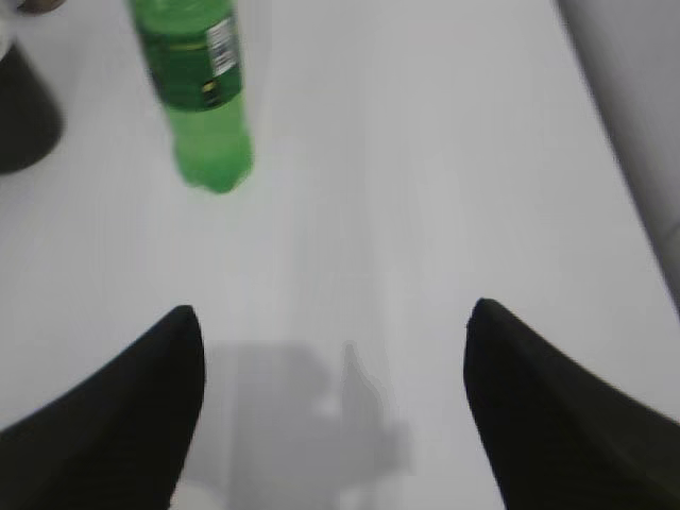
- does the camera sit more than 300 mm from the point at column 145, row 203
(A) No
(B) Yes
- (B) Yes
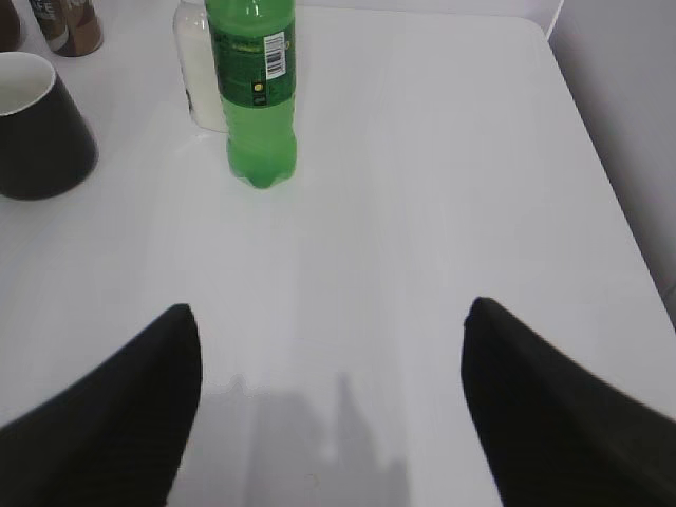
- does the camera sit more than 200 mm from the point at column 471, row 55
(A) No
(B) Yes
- (B) Yes
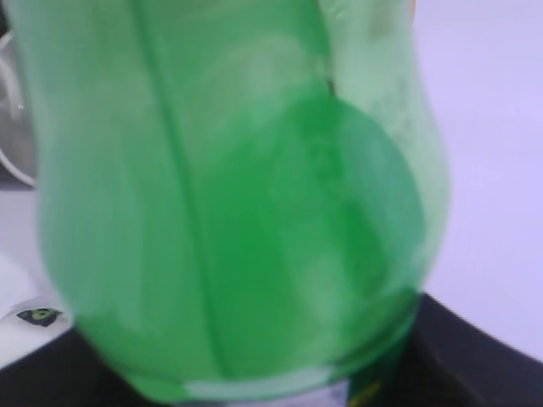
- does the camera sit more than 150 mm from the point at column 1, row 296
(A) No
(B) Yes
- (B) Yes
